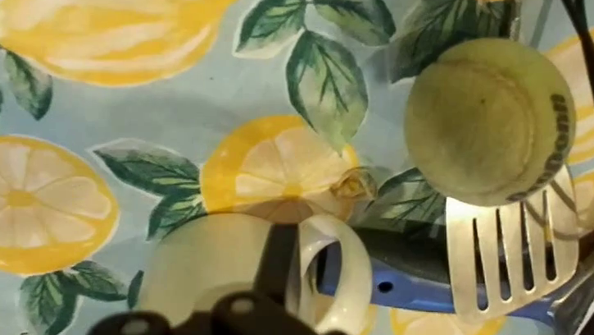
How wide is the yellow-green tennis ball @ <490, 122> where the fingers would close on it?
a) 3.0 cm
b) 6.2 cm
b
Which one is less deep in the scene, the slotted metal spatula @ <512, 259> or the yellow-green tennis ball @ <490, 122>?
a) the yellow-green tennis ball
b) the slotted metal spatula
a
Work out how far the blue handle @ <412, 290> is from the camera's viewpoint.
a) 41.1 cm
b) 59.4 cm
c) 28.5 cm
c
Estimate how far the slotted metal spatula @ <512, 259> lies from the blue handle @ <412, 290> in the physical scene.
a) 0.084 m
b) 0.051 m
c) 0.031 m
b
